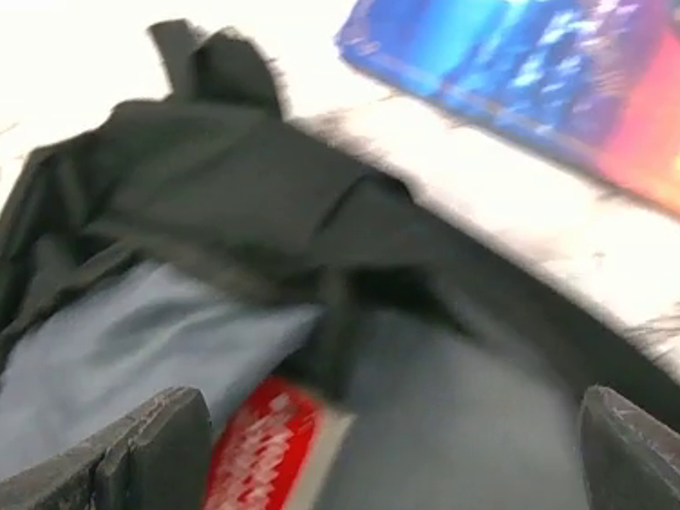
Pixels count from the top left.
Prompt: How far off is the point at (198, 11) from whoever took this picture, in metres? Roughly is fine. Return JSON.
Response: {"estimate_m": 0.44}

Prompt: Can you see whether the point at (62, 24) or the point at (321, 299) is farther from the camera? Return JSON.
Response: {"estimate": "point at (62, 24)"}

Prompt: How far from the camera would you say the point at (588, 322) is, in metres? Roughly is fine. Return JSON.
Response: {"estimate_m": 0.27}

Prompt: I'm checking: the point at (349, 18) further than 0.1 meters from the camera? Return JSON.
Response: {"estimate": true}

Prompt: What distance separates the point at (592, 420) from the camera, in metres? Roughly is fine. Return JSON.
Response: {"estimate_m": 0.13}

Prompt: Distance of the point at (201, 344) from camera < 0.37 meters? Return JSON.
Response: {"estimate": true}

Prompt: how far is it the point at (592, 420) to the point at (198, 11)
(in metres) Roughly is fine. Return JSON.
Response: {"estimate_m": 0.37}

Prompt: What's the distance between the point at (201, 344) and the point at (321, 299), in metres? Roughly is fine. Return JSON.
Response: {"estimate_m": 0.05}

